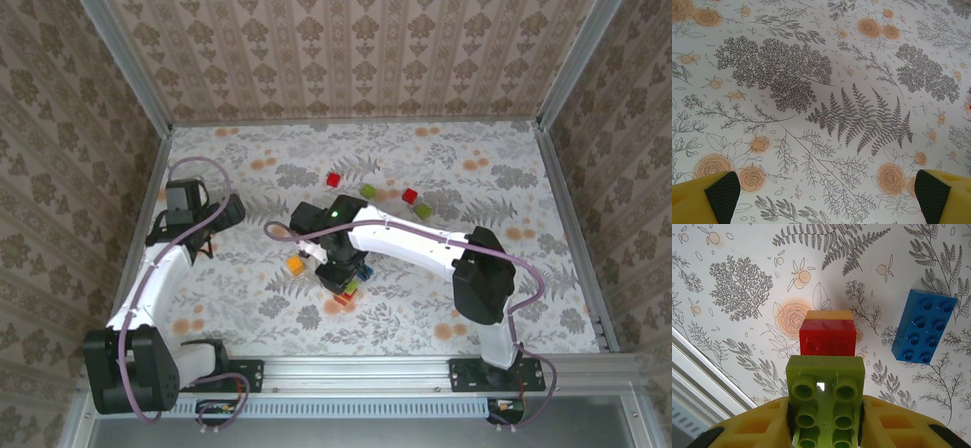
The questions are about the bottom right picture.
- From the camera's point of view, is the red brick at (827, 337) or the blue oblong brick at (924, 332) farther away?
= blue oblong brick
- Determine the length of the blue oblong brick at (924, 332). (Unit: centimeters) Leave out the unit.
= 6
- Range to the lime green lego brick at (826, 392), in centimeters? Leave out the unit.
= 8
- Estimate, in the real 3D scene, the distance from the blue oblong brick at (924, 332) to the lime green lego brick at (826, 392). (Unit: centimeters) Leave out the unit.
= 12
